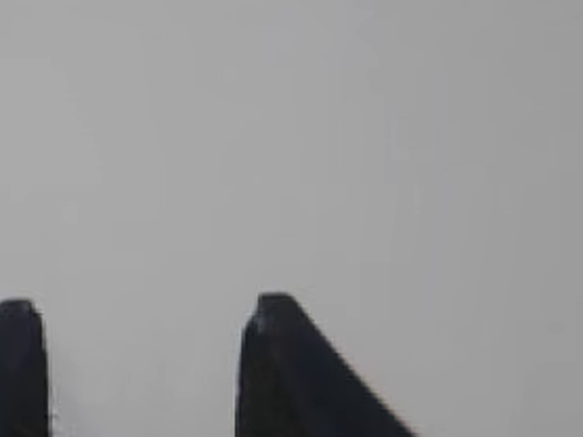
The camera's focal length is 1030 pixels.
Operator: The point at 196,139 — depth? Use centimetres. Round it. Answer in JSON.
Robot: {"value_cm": 64}
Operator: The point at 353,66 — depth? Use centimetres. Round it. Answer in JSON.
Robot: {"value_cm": 72}
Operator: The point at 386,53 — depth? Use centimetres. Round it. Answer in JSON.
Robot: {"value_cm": 74}
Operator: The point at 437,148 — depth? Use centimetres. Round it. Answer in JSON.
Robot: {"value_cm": 68}
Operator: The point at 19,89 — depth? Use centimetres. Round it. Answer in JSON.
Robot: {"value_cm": 64}
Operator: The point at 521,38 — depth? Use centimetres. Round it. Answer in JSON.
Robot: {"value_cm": 78}
